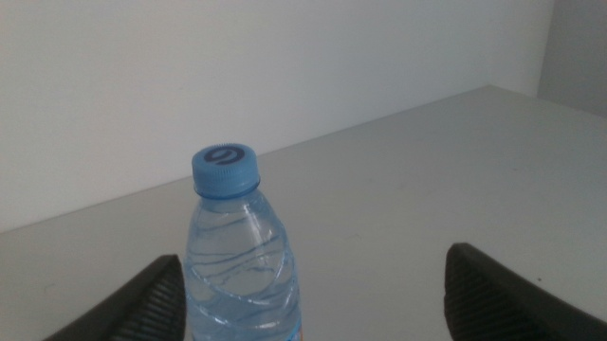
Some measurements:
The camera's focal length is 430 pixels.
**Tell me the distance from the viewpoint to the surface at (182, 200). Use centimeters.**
47.8

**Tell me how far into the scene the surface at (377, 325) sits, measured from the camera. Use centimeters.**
31.4

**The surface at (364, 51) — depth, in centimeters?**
57.8

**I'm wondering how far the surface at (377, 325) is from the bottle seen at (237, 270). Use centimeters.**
14.3

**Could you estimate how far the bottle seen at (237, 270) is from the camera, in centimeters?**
21.8

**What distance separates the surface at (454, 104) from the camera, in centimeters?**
68.8

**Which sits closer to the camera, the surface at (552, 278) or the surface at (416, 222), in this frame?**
surface at (552, 278)

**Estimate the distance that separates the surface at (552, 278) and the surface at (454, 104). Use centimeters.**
39.3

